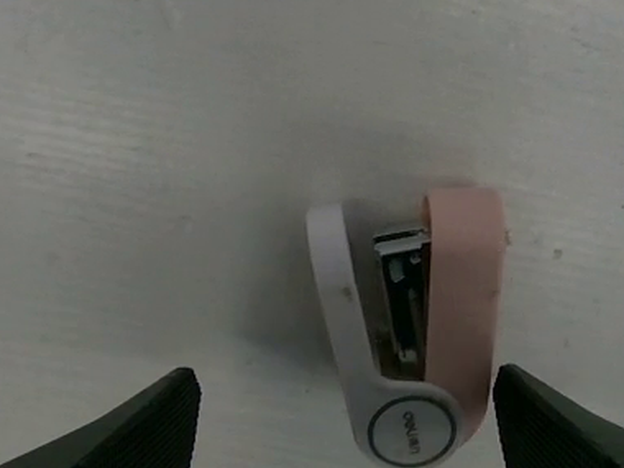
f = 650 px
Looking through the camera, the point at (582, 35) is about 5.5 in away.
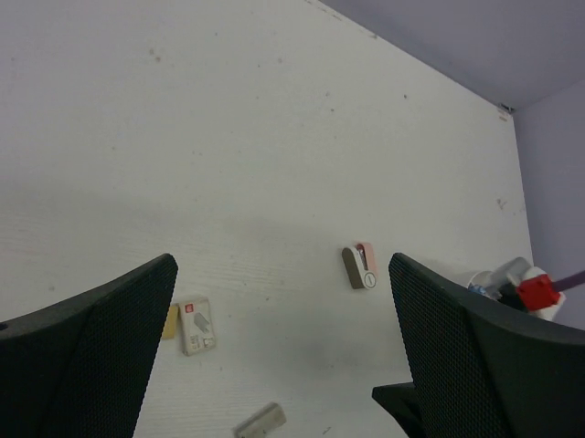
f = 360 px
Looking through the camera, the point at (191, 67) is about 17.8 in away.
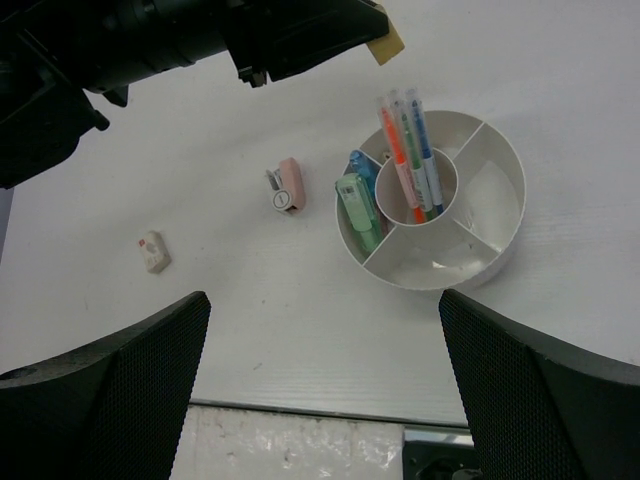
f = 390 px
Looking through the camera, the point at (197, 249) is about 20.5 in away.
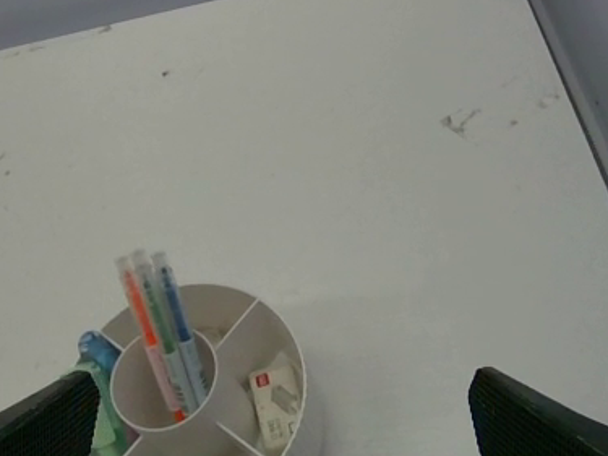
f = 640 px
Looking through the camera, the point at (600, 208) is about 19.3 in away.
